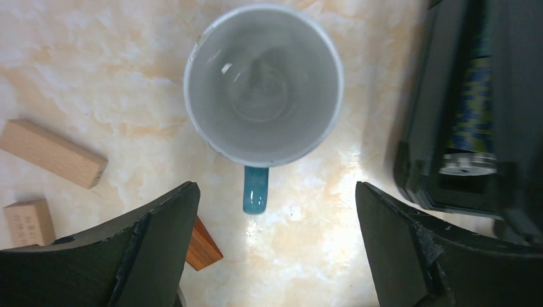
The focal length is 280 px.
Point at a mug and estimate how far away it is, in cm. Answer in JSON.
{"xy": [262, 83], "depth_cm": 23.5}
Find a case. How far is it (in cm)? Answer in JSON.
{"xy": [422, 128], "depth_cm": 21.8}
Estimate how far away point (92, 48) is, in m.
0.223
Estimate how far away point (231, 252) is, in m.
0.267
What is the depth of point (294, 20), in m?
0.138
